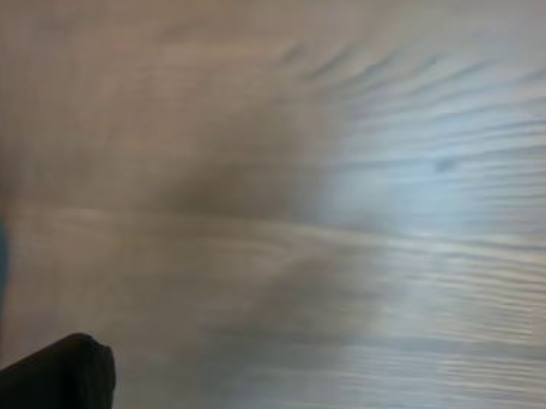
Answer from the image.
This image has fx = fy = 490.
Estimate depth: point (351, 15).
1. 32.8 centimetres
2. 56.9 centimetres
1
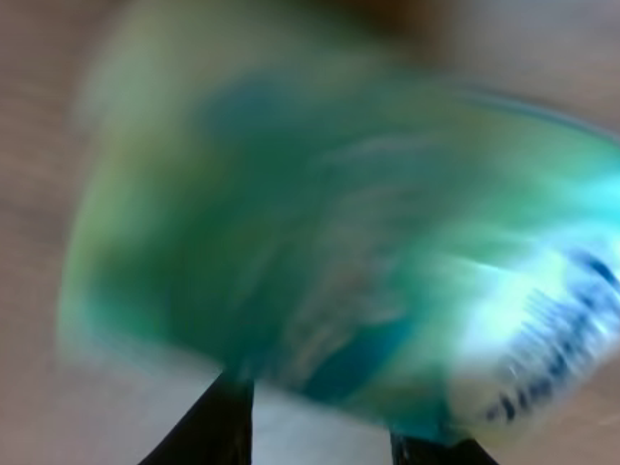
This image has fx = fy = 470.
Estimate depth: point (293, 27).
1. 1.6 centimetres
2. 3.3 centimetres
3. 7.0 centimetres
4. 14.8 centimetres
3
